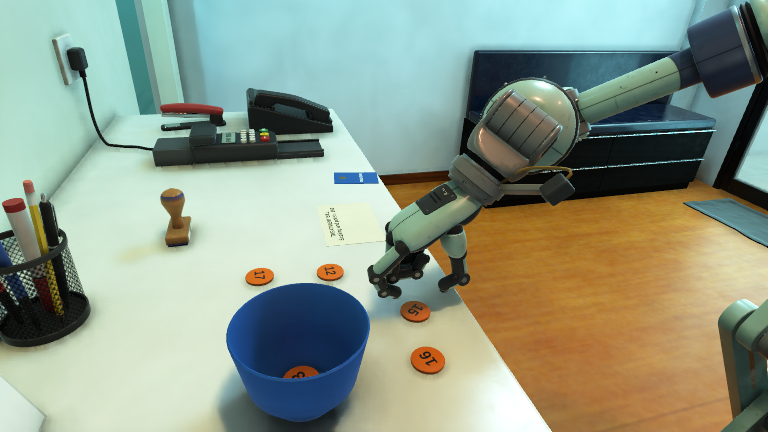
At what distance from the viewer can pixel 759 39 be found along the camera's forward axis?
553mm

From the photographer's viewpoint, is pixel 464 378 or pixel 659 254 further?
pixel 659 254

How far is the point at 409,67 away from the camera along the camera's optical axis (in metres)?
2.648

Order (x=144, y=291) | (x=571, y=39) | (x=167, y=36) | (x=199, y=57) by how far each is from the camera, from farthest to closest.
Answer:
1. (x=571, y=39)
2. (x=199, y=57)
3. (x=167, y=36)
4. (x=144, y=291)

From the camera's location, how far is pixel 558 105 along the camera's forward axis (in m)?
0.511

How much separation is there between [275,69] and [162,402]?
2.291 m

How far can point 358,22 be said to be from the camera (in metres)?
2.451

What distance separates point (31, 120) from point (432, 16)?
2243 millimetres

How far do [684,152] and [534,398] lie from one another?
2.302 meters

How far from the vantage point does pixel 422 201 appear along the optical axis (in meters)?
0.488

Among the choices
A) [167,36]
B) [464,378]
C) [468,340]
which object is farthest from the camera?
[167,36]

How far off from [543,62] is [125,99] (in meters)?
2.391

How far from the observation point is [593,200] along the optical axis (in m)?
2.905

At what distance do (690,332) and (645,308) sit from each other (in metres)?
0.182

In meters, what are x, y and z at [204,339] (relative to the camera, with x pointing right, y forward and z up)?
(-0.192, 0.479, -0.132)

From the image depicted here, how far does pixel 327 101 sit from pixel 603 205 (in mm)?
1844

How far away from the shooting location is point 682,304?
6.522 ft

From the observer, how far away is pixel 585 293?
202.8 cm

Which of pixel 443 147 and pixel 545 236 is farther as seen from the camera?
pixel 443 147

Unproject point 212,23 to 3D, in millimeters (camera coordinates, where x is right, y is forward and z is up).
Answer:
(-867, 2260, 973)

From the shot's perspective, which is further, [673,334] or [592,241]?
[592,241]

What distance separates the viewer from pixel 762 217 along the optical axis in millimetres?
2780

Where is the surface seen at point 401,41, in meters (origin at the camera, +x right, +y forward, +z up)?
(0.100, 2.564, 1.001)
